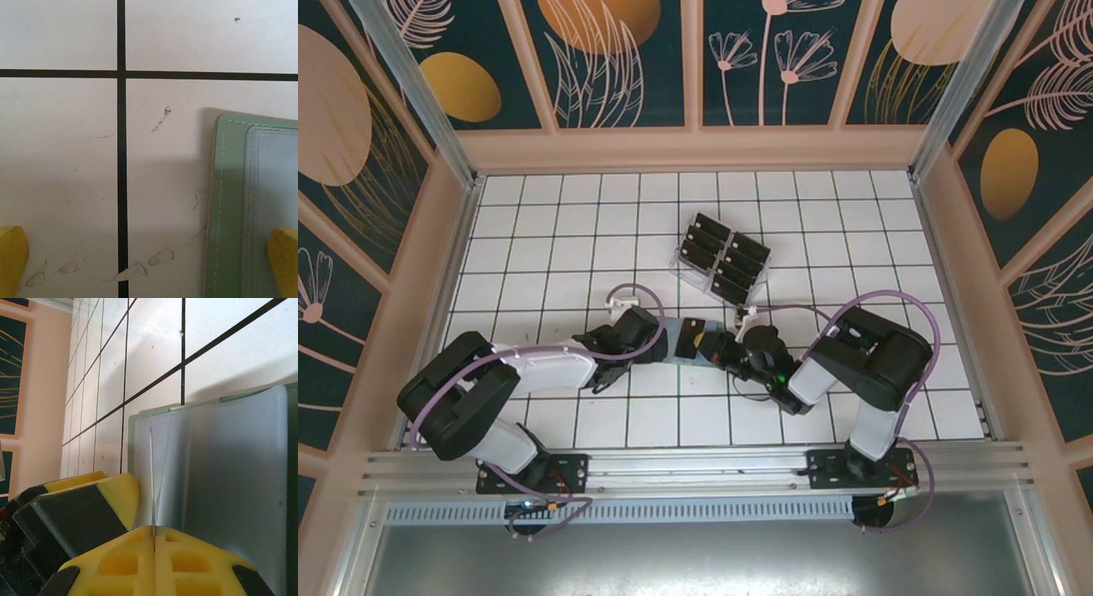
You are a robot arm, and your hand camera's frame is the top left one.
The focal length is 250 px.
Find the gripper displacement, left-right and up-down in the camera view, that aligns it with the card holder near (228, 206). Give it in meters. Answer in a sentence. Translate 0.033 meters to the right and 0.008 meters up.
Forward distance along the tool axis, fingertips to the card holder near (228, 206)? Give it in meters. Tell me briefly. Still 0.010 meters.
